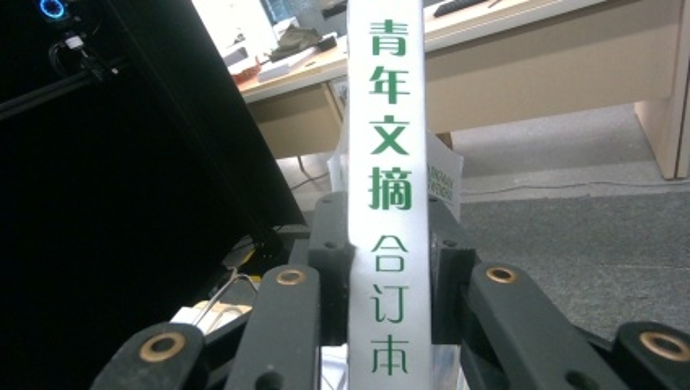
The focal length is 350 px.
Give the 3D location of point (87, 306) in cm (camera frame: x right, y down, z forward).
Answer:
(-86.1, 36.7, 117.2)

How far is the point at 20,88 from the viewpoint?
1065 mm

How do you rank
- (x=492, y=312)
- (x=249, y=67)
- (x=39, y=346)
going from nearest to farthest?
(x=492, y=312) < (x=39, y=346) < (x=249, y=67)

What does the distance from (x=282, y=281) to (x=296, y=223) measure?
1684mm

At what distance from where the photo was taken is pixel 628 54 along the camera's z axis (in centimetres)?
107.4

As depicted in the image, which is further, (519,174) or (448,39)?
(519,174)

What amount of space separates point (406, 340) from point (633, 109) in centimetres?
212.5

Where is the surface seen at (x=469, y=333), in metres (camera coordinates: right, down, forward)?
(0.027, 0.029, 0.075)

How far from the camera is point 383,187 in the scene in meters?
0.083

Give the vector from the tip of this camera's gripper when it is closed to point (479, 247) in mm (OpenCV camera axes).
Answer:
(499, 184, 1214)

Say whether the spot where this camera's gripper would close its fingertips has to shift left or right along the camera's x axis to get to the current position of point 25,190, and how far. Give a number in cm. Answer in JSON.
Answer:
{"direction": "left", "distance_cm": 96.5}

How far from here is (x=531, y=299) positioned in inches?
2.54

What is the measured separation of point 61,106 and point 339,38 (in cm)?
126.7

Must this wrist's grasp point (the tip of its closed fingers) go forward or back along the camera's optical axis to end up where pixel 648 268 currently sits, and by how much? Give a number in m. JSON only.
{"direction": "forward", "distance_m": 0.910}

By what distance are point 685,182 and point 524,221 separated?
1.746ft

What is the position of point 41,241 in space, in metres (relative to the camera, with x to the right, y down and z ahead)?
(-0.932, 0.137, 1.079)

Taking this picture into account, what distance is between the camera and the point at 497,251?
50.55 inches

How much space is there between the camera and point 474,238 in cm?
137.4

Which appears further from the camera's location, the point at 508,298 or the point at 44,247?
the point at 44,247

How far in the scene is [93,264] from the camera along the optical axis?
3.924 feet

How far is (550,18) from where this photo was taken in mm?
1078

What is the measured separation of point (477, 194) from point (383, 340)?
1.622 metres

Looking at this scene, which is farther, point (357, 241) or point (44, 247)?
point (44, 247)

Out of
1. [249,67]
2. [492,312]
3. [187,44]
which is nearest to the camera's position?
[492,312]

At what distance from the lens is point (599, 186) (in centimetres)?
135.0

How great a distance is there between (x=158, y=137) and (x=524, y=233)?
4.778 feet

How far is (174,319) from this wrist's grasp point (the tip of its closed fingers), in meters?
0.581
